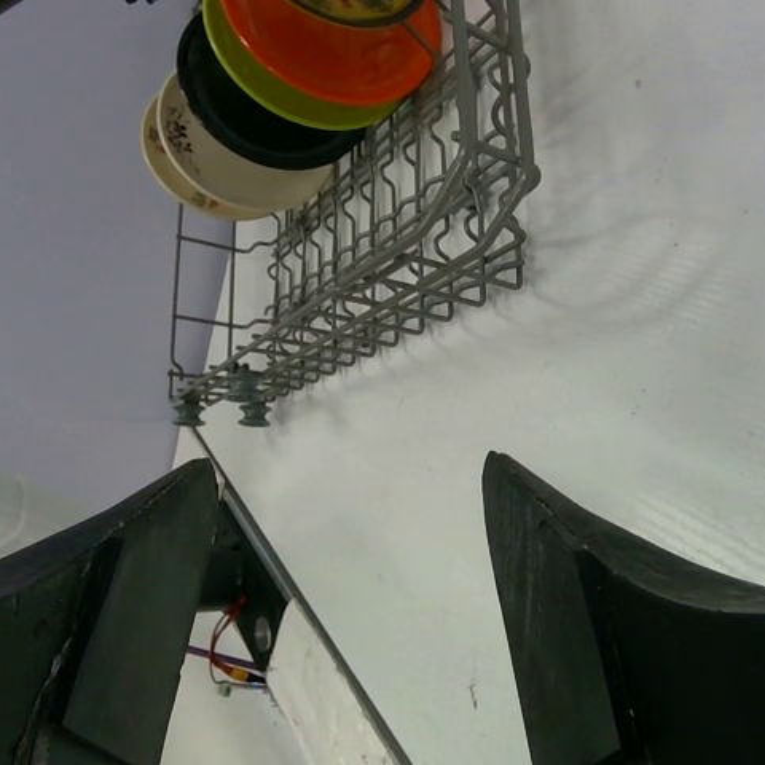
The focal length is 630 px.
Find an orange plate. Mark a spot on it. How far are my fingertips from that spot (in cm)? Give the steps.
Where the fingertips would meet: pixel (348, 468), depth ≈ 14.9 cm
Orange plate: pixel (335, 47), depth ≈ 39.7 cm
Forward = object depth - fingertip depth = 39.7 - 14.9 = 24.8 cm
Right of the fingertips ≈ -1.7 cm
Down from the fingertips ≈ -23.5 cm
Straight-line distance = sqrt(forward^2 + right^2 + down^2) = sqrt(24.8^2 + (-1.7)^2 + (-23.5)^2) = 34.2 cm
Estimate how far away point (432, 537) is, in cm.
37.0
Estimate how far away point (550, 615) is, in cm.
9.4
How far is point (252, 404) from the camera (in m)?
0.52
